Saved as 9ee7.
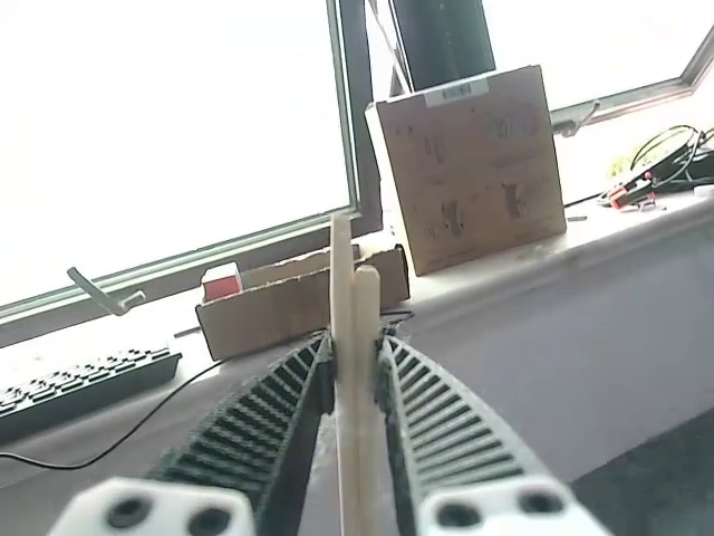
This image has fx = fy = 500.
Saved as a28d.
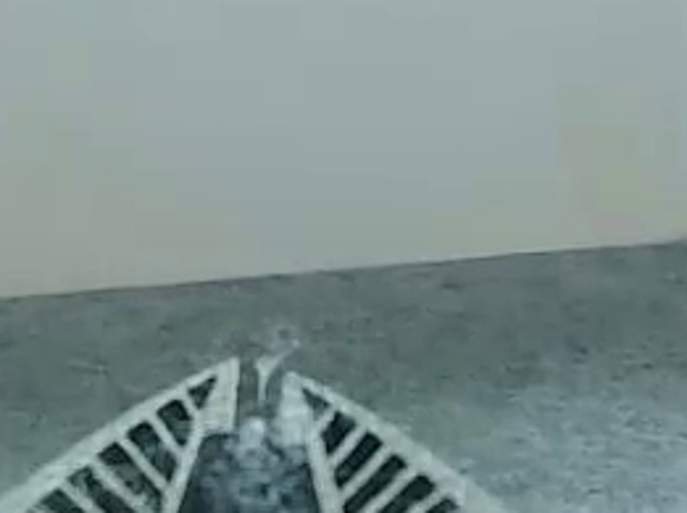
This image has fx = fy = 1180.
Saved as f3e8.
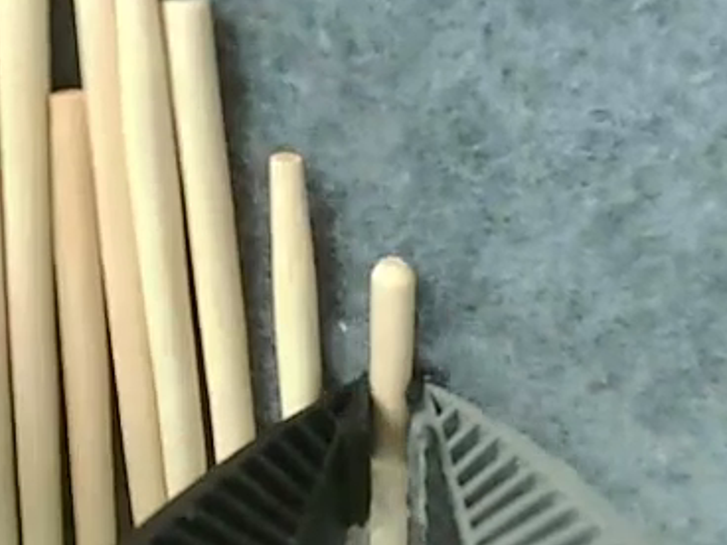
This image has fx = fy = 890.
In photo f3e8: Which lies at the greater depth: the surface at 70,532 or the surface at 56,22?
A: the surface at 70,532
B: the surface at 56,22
A
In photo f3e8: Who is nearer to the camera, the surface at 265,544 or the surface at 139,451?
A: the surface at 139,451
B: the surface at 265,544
B
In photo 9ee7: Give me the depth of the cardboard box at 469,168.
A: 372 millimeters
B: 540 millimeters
B
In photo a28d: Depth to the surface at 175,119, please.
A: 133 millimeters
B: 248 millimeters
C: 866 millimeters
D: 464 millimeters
D
